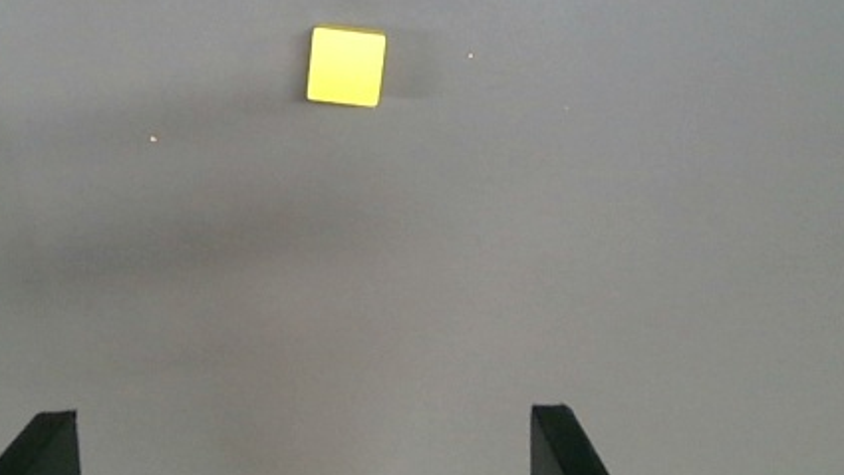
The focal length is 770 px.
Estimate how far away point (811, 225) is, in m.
0.587
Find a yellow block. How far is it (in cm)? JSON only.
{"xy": [344, 68], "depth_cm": 52.0}
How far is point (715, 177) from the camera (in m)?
0.580
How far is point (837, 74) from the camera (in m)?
0.562
